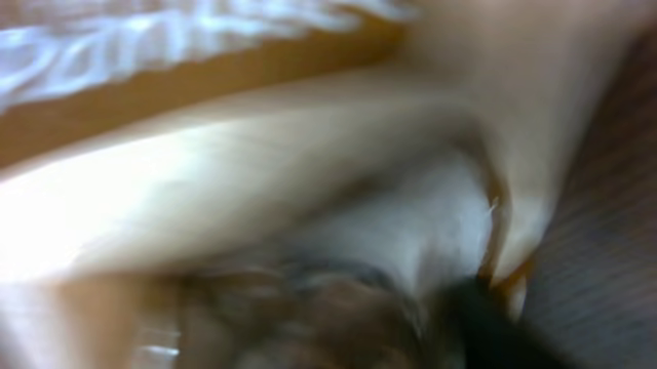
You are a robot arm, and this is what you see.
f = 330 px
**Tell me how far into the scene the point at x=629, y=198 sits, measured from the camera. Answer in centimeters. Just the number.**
8.0

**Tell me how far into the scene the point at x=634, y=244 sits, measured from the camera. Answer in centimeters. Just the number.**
8.5

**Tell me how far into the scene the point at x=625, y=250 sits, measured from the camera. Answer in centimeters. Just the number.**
8.6

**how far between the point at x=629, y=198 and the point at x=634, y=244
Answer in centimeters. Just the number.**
1.4

